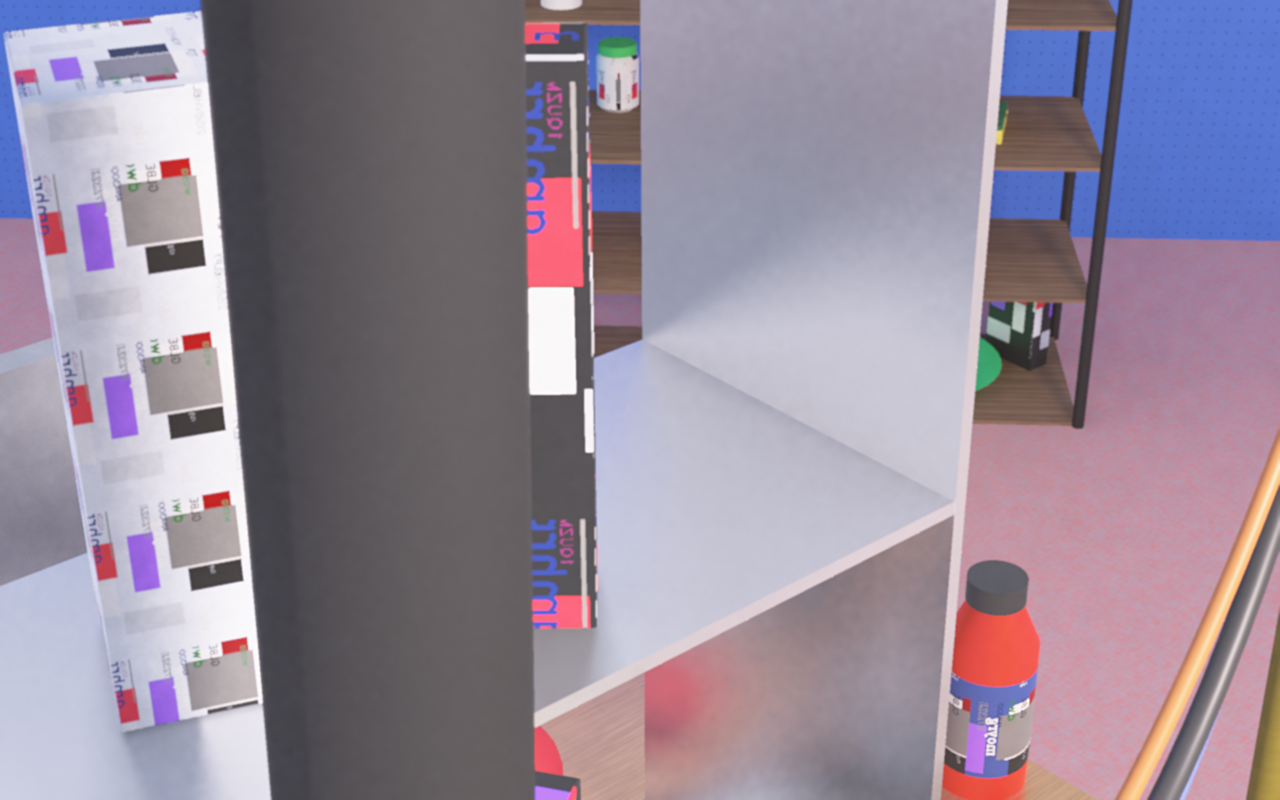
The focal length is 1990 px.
distance from camera to the box @ <143, 352>, in centimetres? Answer in JSON.
Answer:
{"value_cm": 56.3}
Identify whichever of the surface at <931, 373> and the bottle @ <991, 685> lies farther from the camera. Answer in JSON.
Answer:
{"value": "bottle @ <991, 685>"}
Give the depth of the surface at <876, 207> relative to the camera. (Unit: centimetres) Answer in JSON.
Answer:
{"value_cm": 72.0}
Is the surface at <355, 789> or the surface at <806, 781> the nearer one? Answer in JSON.
Answer:
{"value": "surface at <355, 789>"}
Where along the depth axis is the surface at <473, 151>, counting from the camera, in centimetres? Answer in JSON.
Answer:
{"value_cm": 39.6}
At what distance from the camera does the surface at <652, 653> appear, in centimetres? Answer in JSON.
Answer:
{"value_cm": 65.3}
Checking: how far is the surface at <265, 789> from my camera right now, in centimetres? Answer in JSON.
Answer:
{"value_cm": 59.3}
